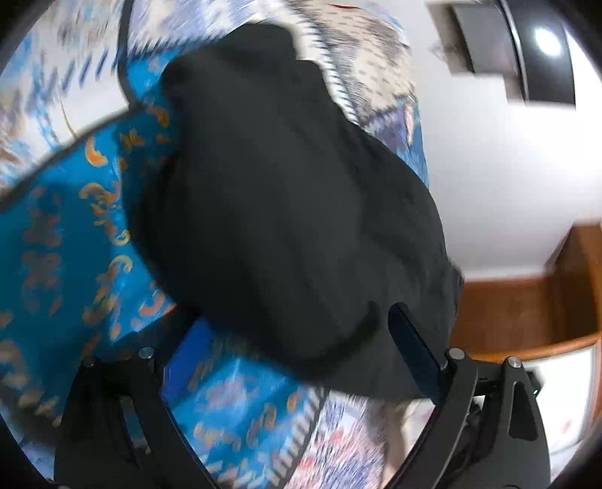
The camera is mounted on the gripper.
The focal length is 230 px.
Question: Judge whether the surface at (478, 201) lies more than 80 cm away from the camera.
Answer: Yes.

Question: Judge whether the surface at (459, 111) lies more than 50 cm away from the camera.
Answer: Yes.

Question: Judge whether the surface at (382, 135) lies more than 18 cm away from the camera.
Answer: Yes.

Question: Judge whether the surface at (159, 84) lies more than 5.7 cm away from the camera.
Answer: Yes.

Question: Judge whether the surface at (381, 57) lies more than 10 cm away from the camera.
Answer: Yes.

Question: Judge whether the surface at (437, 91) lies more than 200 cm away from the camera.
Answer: No.

